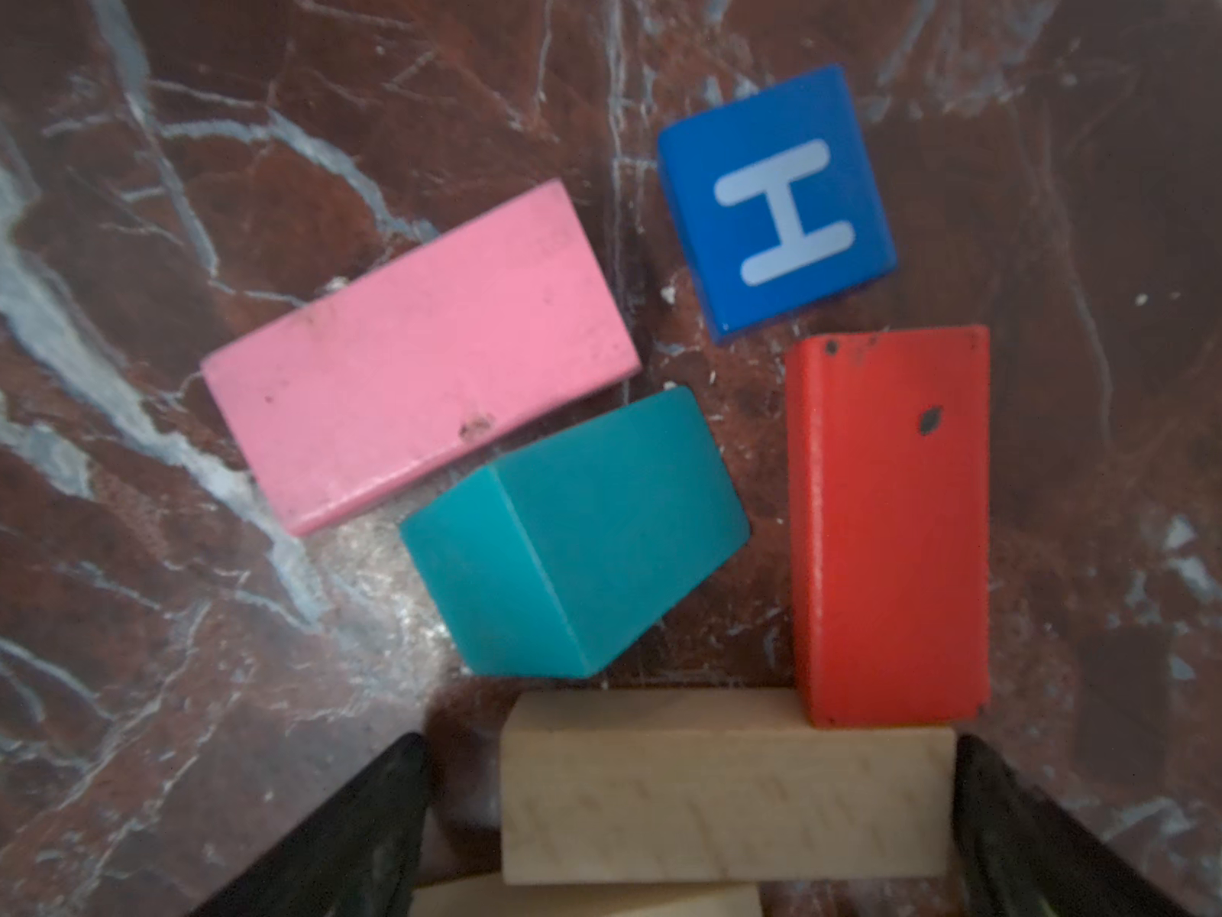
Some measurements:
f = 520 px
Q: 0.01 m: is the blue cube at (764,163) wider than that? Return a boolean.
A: True
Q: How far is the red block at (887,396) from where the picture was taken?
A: 0.081 m
